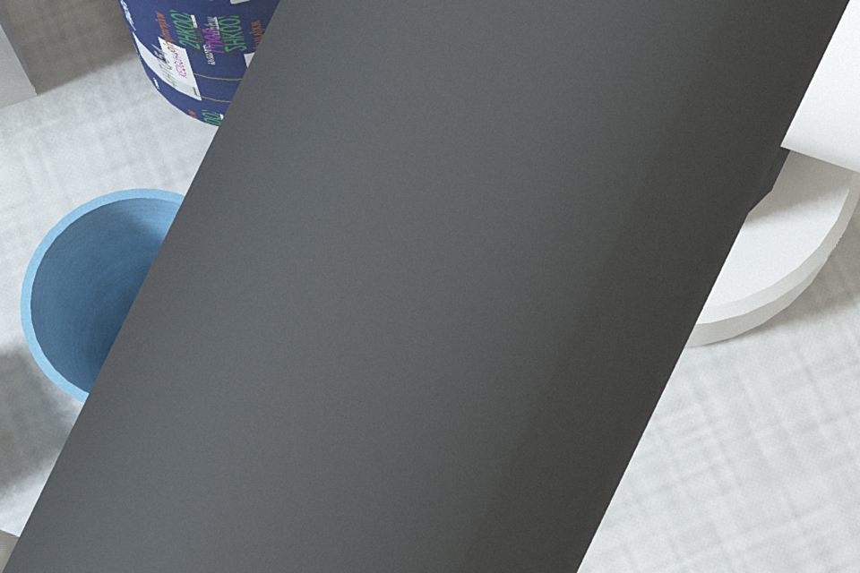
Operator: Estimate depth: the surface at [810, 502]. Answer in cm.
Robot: About 61.2 cm.
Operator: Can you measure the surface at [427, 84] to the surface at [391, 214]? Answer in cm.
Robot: About 1.8 cm.
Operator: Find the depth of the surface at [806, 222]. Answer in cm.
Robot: About 60.5 cm.
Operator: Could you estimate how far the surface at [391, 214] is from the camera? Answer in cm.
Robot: About 24.2 cm.
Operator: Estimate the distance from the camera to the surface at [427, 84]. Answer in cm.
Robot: About 24.2 cm.
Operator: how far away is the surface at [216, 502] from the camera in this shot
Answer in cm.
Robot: About 24.1 cm.
